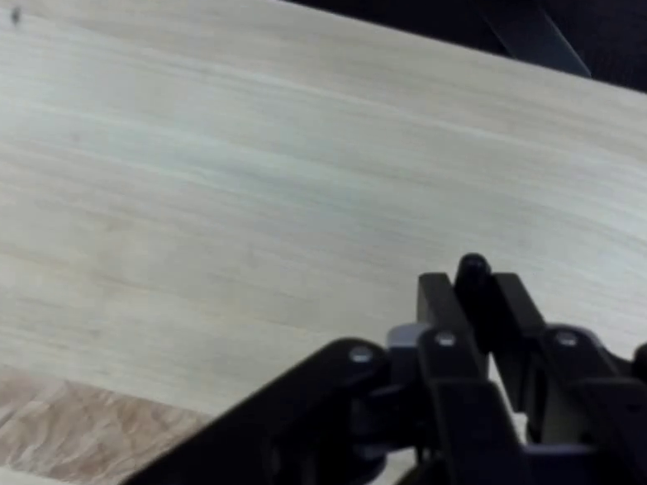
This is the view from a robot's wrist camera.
| the spot at (79,383) depth estimate | 23 centimetres |
| spatial distance the spot at (301,301) to the spot at (290,159) | 5 centimetres |
| camera depth of the spot at (290,159) | 21 centimetres |
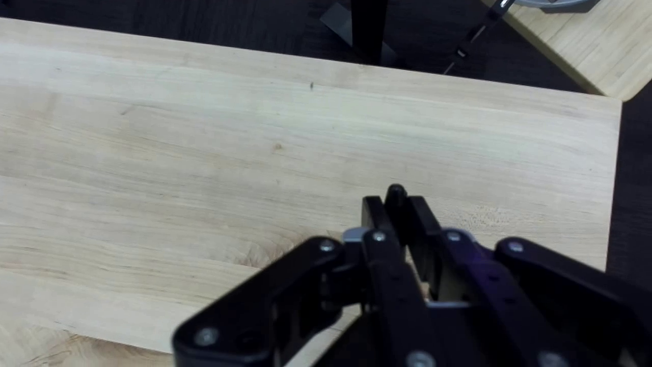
| the spot at (424,344) depth estimate | 7 centimetres |
| spatial distance the spot at (62,275) to the spot at (424,344) | 37 centimetres |
| camera depth of the spot at (62,275) | 34 centimetres |
